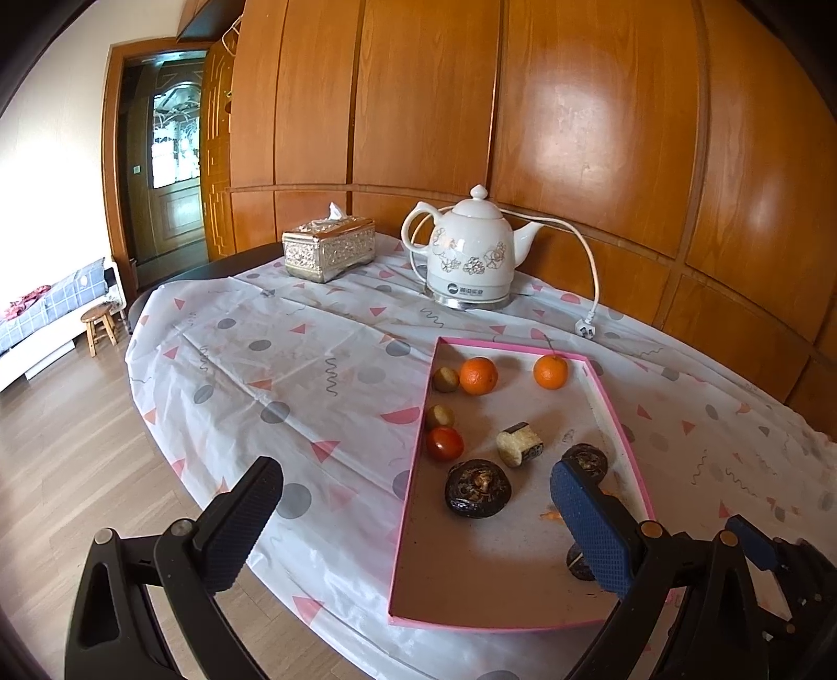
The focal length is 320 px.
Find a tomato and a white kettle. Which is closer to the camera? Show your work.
Tomato: pixel (443, 442), depth ≈ 24.2 cm
White kettle: pixel (475, 251), depth ≈ 44.9 cm
Depths: 24.2 < 44.9
Answer: tomato
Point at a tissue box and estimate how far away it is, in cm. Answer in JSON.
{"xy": [320, 249], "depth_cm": 53.4}
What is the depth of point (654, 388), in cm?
35.3
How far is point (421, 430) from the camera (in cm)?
24.9
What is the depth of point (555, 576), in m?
0.167
